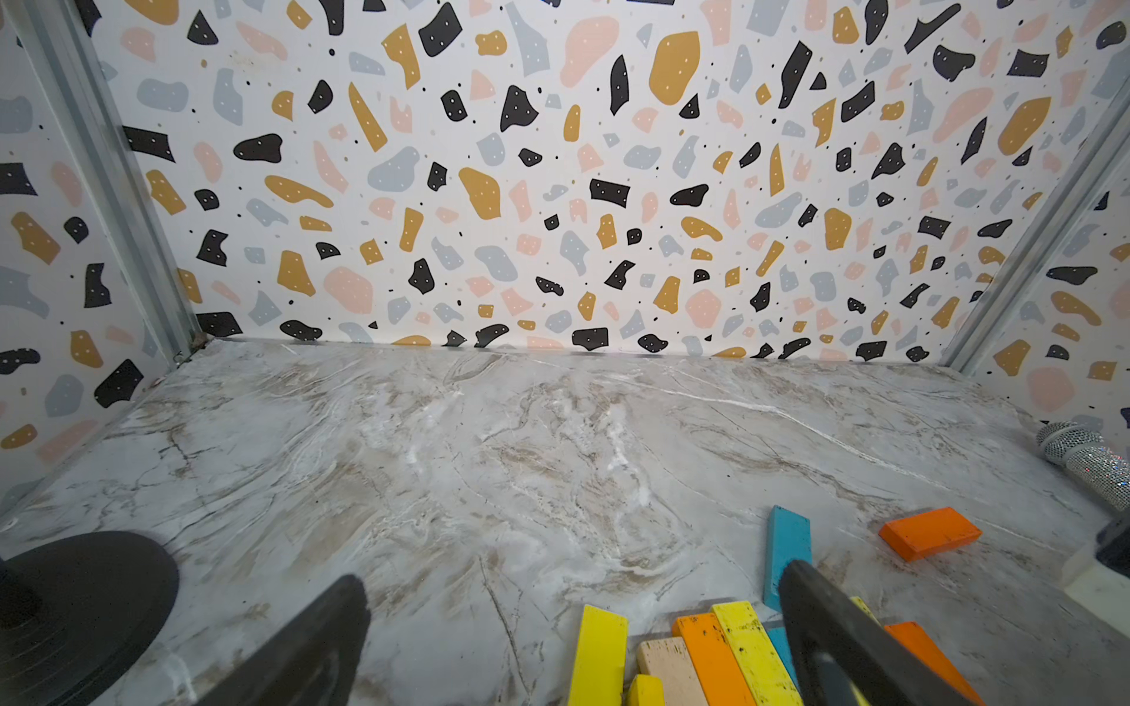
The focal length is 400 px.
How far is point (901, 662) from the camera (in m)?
0.07
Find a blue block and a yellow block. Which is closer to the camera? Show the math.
Blue block: at (790, 535), depth ≈ 32.9 cm
Yellow block: at (602, 640), depth ≈ 24.6 cm
Comparison: 24.6 < 32.9
Answer: yellow block
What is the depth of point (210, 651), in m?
0.23
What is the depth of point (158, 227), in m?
0.44
